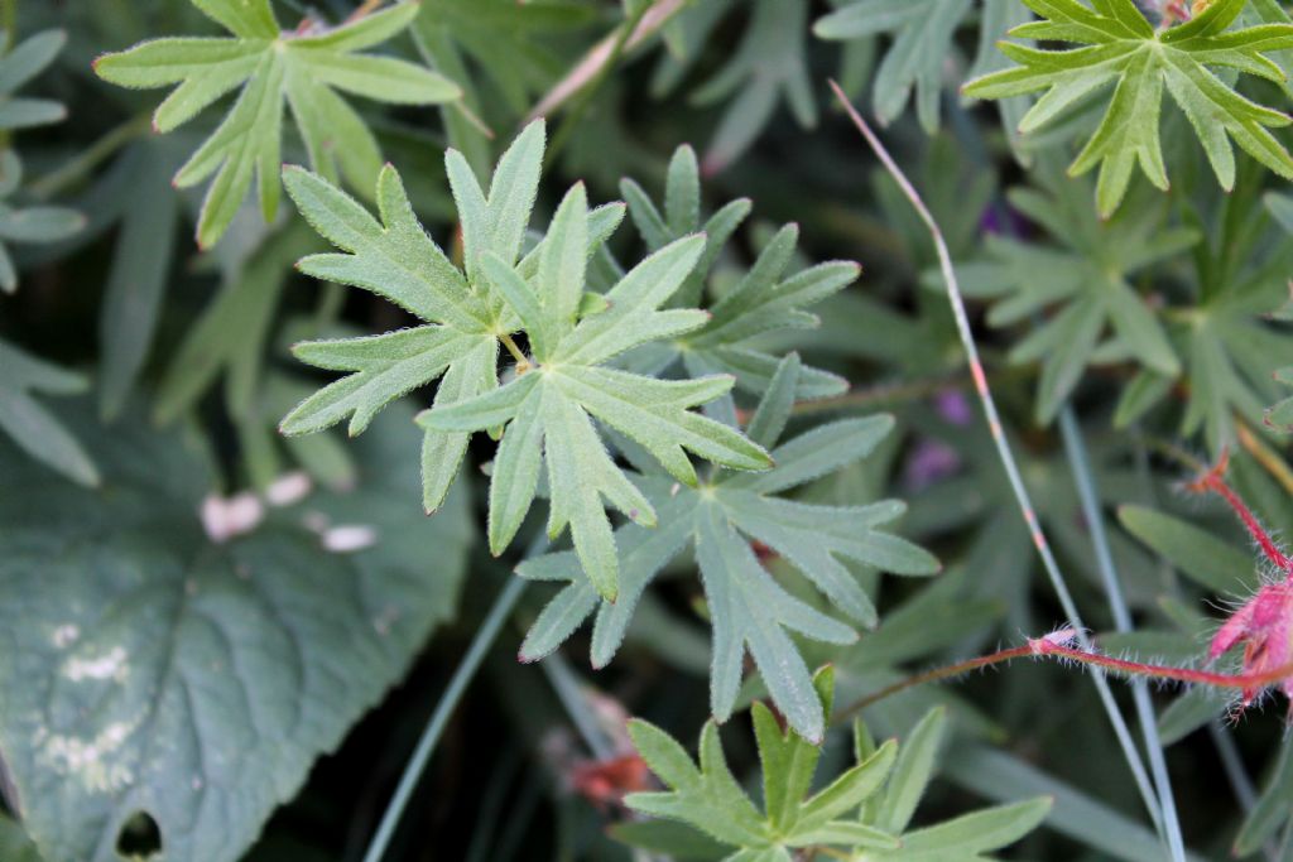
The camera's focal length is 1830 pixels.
Q1. Give me the depth of the small green leaflet seen at (739, 563).
1) 18 centimeters
2) 9 centimeters
A1. 1

